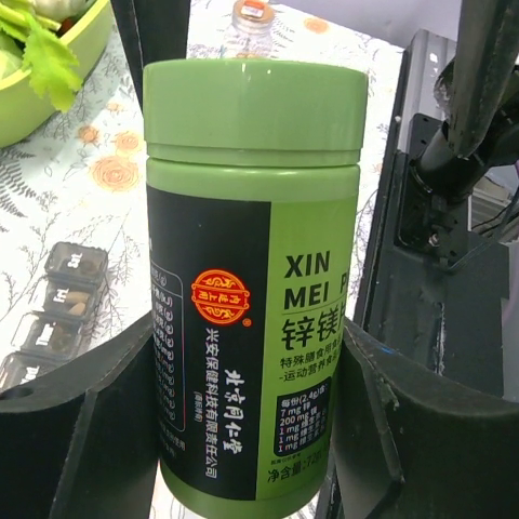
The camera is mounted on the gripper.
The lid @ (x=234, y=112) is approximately 0.017 m in width.
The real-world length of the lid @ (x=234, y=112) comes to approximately 0.044 m.
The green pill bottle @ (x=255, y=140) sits 0.074 m from the camera.
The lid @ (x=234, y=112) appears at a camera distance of 0.074 m.
